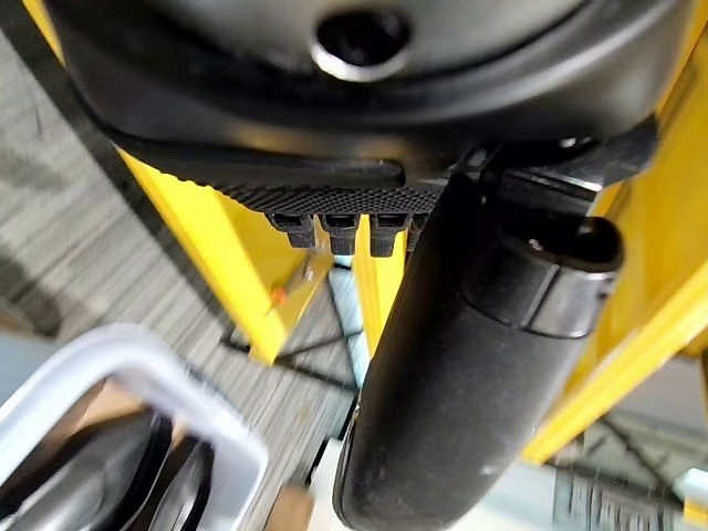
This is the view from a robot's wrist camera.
[request] Judging from the image, how far is the spot at pixel <443, 141> from the spot at pixel <383, 477> in centimetres? Leave out the unit.
[reply] 7.3
[request] How far into the scene is the spot at pixel <468, 393>, counting from the camera in centimetres? Leave out the unit.
[reply] 6.5
[request] Pick the nearer of the spot at pixel <66, 199> and the spot at pixel <498, 472>.
[reply] spot at pixel <498, 472>
